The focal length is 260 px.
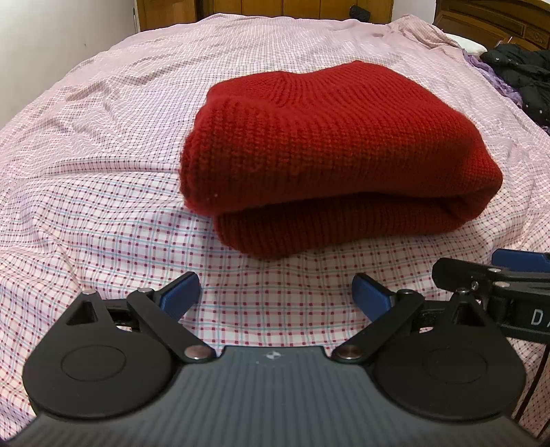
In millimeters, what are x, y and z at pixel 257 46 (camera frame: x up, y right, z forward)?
(382, -39, 480)

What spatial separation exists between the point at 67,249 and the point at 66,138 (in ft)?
0.653

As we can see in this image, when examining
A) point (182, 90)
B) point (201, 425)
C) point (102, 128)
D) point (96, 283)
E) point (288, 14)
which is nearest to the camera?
point (201, 425)

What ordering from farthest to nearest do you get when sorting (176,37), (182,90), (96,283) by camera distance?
(176,37) → (182,90) → (96,283)

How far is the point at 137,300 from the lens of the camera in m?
0.086

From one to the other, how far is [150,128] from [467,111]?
0.492m

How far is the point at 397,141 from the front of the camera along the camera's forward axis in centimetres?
10.5

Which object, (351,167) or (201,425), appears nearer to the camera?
(201,425)

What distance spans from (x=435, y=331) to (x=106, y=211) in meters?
0.237

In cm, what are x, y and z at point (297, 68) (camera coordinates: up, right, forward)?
(24.5, 3.6, 36.9)

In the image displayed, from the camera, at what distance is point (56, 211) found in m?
0.177

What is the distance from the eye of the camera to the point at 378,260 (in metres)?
0.161

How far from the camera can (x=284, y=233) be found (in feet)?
0.455

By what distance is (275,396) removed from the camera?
46 mm

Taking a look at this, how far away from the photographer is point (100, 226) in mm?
178

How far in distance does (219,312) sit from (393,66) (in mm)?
564

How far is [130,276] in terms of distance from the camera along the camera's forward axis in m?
0.165

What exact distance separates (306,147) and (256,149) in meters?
0.020

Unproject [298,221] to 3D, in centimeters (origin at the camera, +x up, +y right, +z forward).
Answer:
(-0.1, 1.3, 13.9)

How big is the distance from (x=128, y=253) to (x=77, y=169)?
147mm

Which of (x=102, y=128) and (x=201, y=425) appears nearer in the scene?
(x=201, y=425)

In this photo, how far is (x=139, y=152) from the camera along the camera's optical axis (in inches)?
9.56

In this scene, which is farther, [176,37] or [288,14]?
[288,14]
